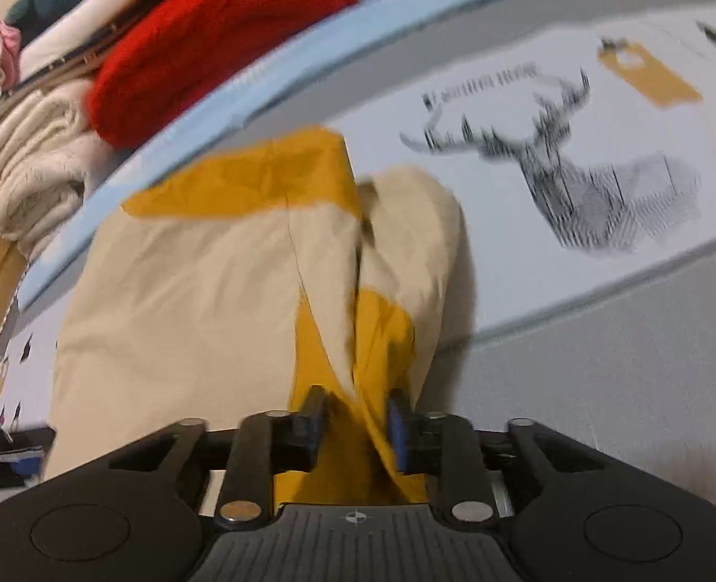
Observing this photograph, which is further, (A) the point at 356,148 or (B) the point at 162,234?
(A) the point at 356,148

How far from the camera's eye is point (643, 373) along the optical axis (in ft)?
0.51

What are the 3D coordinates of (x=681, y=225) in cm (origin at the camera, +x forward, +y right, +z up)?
(17.7, 19.6, 4.2)

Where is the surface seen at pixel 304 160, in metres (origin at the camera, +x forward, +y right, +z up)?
(0.245, -0.034, 0.085)

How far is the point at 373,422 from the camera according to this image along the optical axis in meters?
0.14

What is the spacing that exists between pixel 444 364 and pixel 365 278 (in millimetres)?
71

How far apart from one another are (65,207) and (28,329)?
12.22 inches

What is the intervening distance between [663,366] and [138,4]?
95.2 cm

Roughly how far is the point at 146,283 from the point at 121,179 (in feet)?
1.92

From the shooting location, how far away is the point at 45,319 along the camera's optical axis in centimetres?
61.9

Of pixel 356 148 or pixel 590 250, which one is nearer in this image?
pixel 590 250

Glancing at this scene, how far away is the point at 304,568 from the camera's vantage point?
43 mm

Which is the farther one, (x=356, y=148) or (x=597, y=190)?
(x=356, y=148)

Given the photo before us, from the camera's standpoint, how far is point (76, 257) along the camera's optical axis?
2.242 ft

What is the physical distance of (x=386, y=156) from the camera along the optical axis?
0.34 metres

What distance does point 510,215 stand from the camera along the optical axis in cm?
24.3

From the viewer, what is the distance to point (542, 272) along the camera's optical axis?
21.1 cm

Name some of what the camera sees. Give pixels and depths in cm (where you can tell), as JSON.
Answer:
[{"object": "rolled white blanket", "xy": [29, 178]}, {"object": "garment", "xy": [193, 289], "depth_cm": 22.0}]
